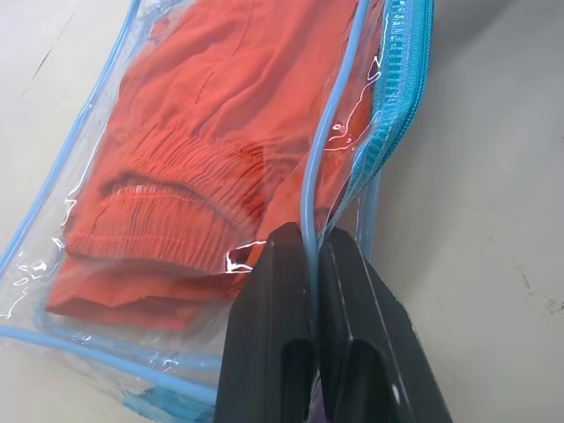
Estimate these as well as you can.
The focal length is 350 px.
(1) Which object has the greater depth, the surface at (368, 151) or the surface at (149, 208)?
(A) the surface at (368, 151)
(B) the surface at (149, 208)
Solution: B
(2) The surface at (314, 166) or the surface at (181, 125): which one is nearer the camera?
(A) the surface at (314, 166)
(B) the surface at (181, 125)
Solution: A
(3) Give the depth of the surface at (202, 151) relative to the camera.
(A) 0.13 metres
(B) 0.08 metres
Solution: A
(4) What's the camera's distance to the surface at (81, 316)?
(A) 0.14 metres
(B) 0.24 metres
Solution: A
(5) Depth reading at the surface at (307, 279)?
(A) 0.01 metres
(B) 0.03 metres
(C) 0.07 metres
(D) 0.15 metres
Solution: C
